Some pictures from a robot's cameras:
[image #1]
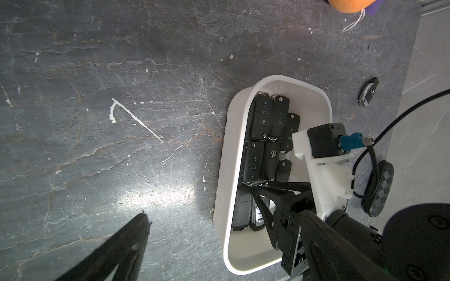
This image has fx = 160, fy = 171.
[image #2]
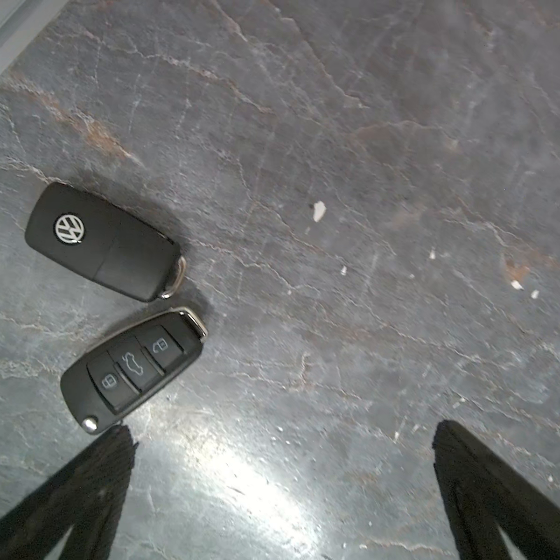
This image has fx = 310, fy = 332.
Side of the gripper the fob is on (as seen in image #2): left
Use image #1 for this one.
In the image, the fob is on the right.
